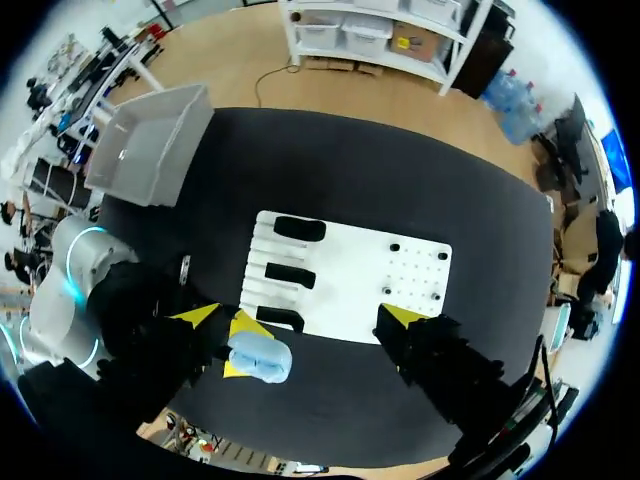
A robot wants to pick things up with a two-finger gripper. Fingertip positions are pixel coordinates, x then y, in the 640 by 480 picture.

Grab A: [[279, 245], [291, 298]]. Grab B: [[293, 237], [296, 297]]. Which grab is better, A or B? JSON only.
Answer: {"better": "A", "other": "blocked"}

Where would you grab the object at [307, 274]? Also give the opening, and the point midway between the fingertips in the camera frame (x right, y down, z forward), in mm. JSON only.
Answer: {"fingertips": [[289, 288], [295, 258]], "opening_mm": 41, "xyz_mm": [-20, 54, 276]}

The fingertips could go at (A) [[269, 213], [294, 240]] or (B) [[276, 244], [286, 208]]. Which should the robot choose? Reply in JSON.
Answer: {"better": "B", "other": "finger_hits_object"}

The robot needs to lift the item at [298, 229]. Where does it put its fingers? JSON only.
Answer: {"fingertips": [[297, 248], [304, 213]]}

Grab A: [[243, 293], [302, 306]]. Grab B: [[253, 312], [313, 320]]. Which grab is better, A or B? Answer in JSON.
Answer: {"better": "B", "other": "finger_hits_object"}

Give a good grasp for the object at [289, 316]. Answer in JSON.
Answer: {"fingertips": [[280, 328], [285, 301]]}

